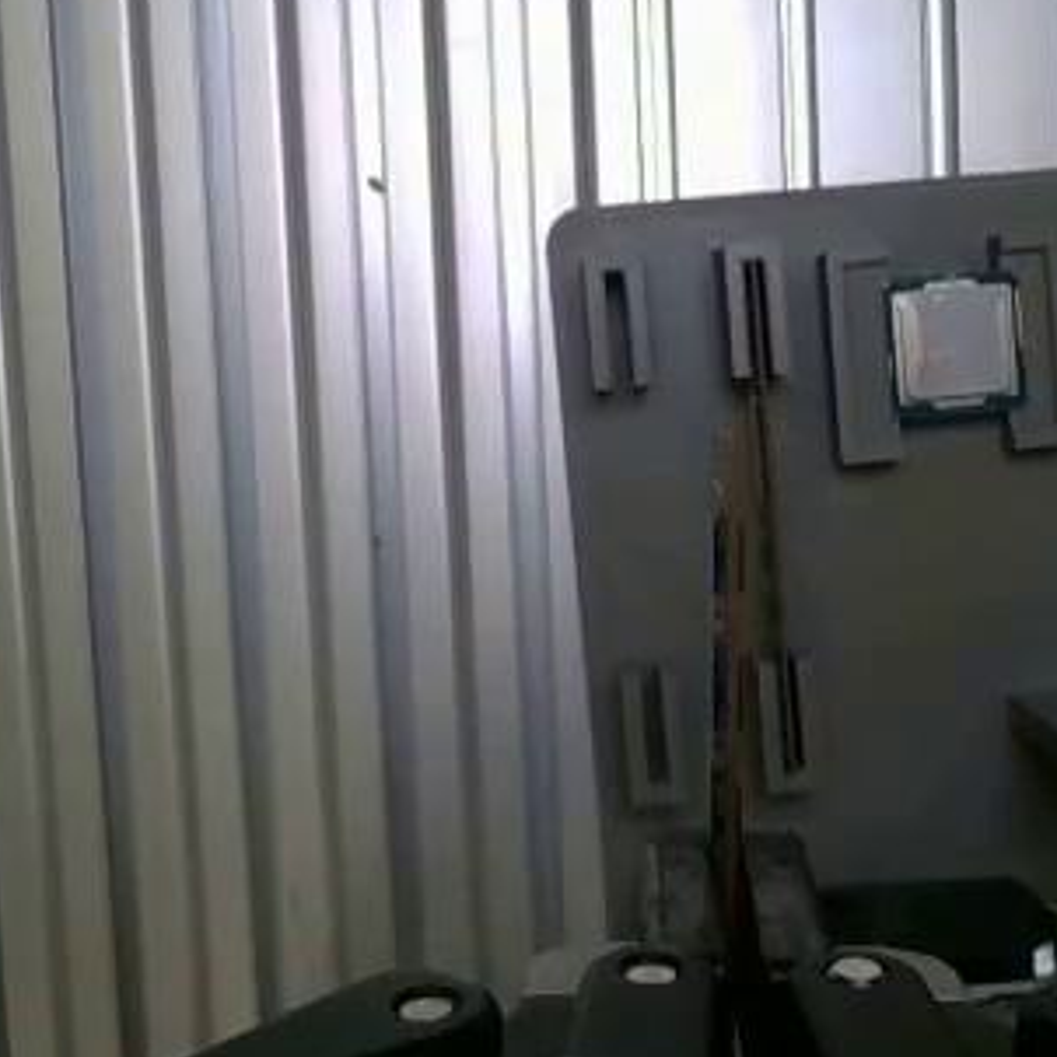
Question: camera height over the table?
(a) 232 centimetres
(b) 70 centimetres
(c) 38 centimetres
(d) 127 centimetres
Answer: (c)

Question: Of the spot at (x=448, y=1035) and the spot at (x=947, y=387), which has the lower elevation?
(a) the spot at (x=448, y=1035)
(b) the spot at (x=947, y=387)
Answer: (b)

